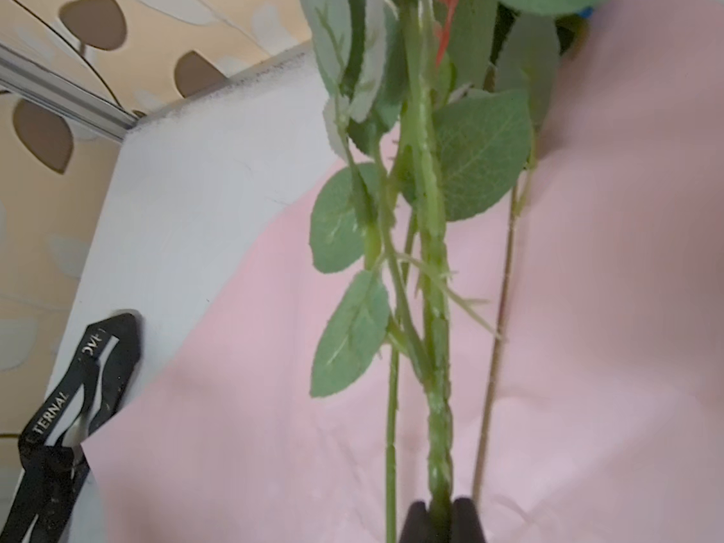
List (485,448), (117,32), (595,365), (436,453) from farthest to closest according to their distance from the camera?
(117,32)
(485,448)
(595,365)
(436,453)

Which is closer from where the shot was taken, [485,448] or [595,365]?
[595,365]

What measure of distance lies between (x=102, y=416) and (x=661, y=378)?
0.48m

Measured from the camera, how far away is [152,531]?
1.205 ft

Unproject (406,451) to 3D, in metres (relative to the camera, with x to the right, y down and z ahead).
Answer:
(0.026, 0.091, 0.231)

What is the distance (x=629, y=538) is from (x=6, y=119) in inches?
30.58

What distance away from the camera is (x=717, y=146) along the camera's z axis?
16.6 cm

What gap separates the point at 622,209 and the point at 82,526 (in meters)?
0.51

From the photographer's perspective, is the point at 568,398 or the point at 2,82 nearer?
the point at 568,398

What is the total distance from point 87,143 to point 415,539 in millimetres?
759

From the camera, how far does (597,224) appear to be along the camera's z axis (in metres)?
0.19

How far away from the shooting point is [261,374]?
33.1cm

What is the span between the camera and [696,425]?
146mm

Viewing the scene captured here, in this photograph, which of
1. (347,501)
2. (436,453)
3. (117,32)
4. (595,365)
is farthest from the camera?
(117,32)

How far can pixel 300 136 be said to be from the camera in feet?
1.26

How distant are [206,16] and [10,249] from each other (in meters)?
0.39

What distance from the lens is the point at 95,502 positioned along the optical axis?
1.441ft

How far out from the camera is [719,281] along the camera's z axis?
15.3 centimetres

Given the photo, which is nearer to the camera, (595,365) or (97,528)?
(595,365)

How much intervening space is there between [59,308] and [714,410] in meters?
0.74

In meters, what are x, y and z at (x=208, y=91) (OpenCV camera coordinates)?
(-0.173, -0.199, 0.557)

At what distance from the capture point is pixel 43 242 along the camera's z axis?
0.66m

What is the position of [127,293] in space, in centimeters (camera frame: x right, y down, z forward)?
(-24.0, 2.3, 51.4)
